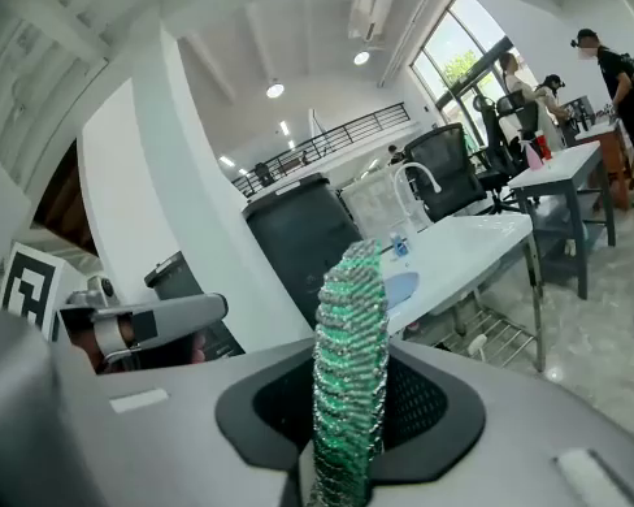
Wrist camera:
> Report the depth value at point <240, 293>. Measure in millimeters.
713 mm
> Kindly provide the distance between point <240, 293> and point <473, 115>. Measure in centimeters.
637.0 cm
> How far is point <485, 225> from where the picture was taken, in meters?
0.537 m
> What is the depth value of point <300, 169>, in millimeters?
5874 mm
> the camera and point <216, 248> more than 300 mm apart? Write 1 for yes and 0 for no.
1
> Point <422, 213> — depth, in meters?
1.174 m
